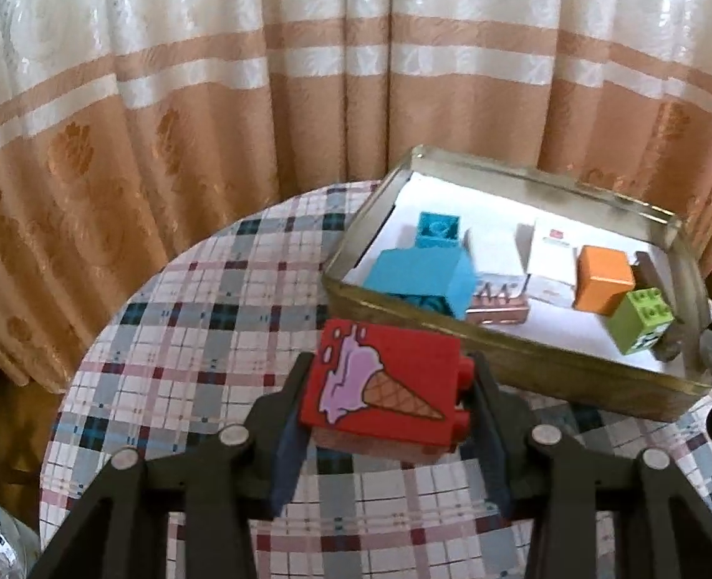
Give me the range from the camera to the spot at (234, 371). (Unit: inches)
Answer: 9.9
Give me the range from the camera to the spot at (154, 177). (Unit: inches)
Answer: 16.0
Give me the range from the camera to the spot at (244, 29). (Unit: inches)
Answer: 12.4
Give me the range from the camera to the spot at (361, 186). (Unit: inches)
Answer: 15.7
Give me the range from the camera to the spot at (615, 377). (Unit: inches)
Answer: 7.4
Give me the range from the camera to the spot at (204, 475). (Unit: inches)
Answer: 2.7
